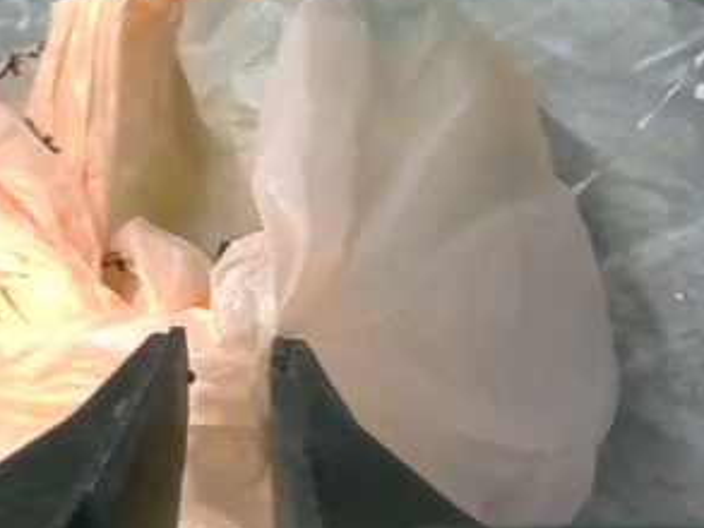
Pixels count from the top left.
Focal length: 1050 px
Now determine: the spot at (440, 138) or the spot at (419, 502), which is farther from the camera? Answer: the spot at (440, 138)
